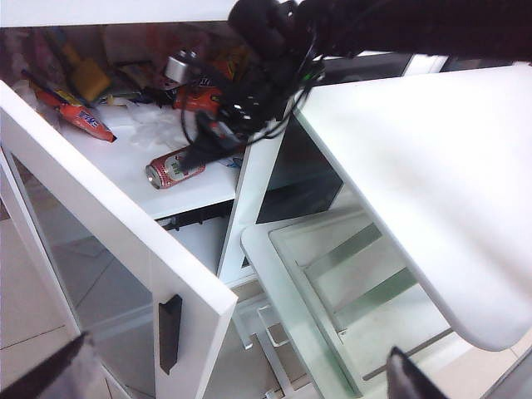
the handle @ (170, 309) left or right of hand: left
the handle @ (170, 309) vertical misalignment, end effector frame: 4.5 in down
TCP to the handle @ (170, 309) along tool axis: 5.0 in
